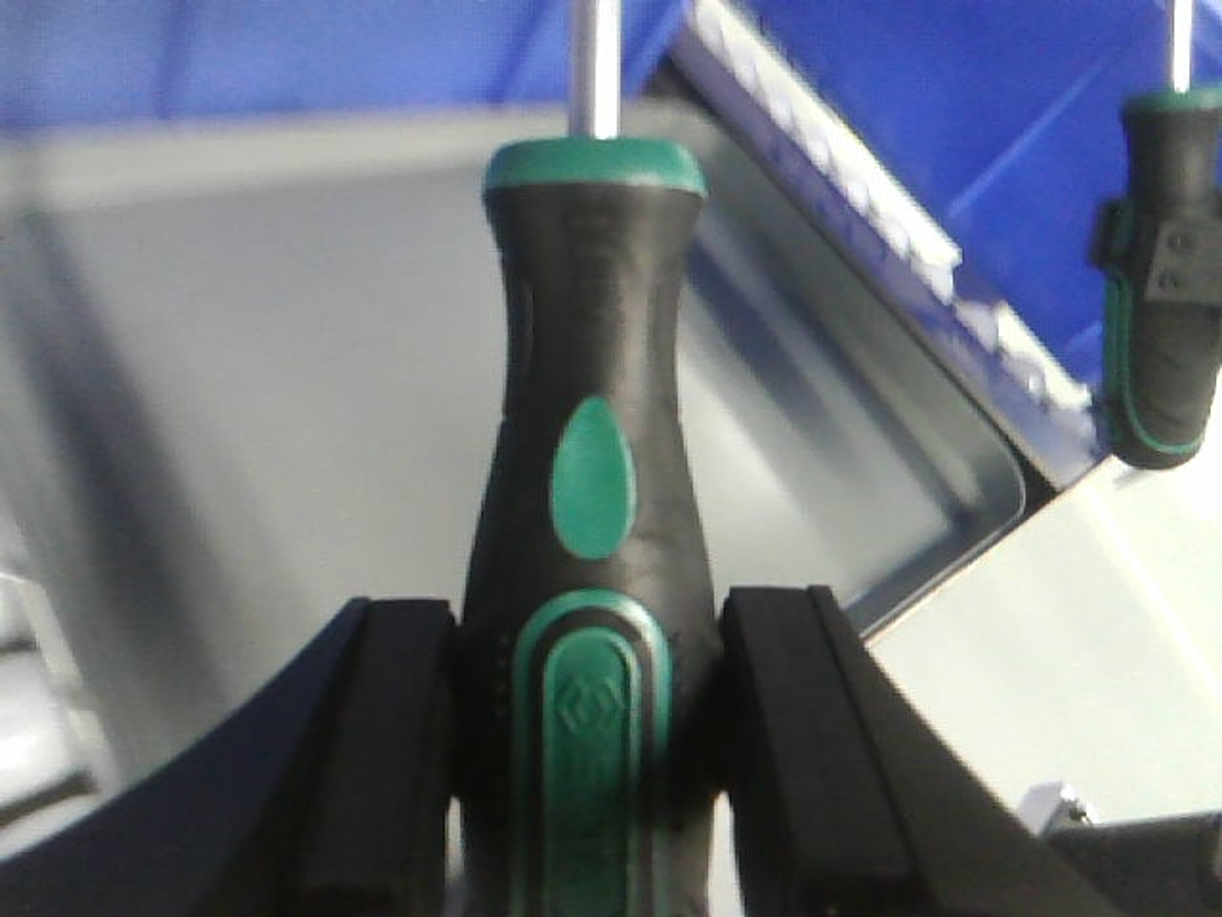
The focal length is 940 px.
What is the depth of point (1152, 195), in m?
0.274
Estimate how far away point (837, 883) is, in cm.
6.6
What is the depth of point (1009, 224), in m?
0.528
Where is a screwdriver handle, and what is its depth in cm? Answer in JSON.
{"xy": [587, 639], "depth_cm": 9.6}
